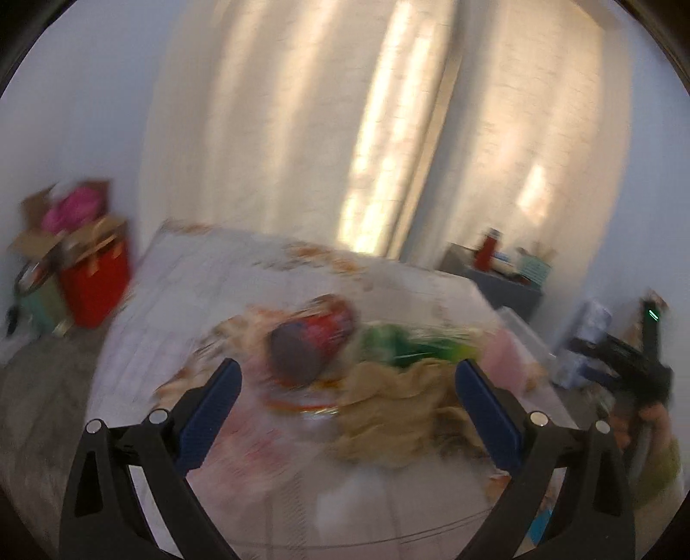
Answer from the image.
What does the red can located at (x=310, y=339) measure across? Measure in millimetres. Somewhere near 53 millimetres.
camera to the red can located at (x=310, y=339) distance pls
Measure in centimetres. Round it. 22 centimetres, roughly.
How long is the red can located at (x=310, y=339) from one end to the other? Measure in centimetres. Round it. It comes to about 11 centimetres.
